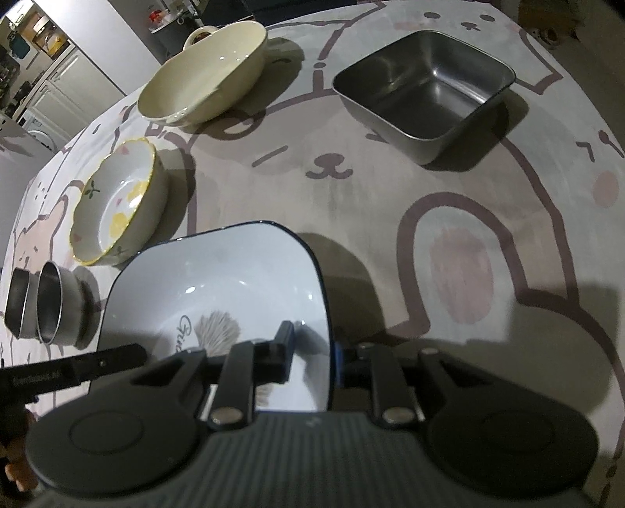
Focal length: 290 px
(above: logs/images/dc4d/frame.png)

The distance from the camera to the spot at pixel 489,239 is 168 millimetres.
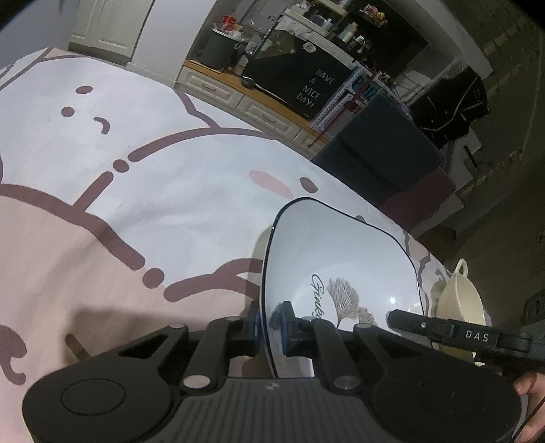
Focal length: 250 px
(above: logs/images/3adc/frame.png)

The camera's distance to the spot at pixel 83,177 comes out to 141 millimetres.
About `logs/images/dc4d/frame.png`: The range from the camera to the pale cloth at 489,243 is 168 millimetres.
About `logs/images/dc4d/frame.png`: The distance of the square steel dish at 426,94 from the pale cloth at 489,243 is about 150 millimetres.
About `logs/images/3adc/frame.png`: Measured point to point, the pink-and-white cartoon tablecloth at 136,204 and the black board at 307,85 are 1700 millimetres apart.
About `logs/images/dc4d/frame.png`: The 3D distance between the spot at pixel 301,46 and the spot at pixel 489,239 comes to 316 millimetres.
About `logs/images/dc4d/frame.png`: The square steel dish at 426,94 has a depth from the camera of 218 millimetres.
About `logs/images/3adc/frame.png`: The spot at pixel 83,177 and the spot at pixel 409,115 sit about 1824 millimetres from each other.
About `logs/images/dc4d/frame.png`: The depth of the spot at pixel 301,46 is 292 millimetres.
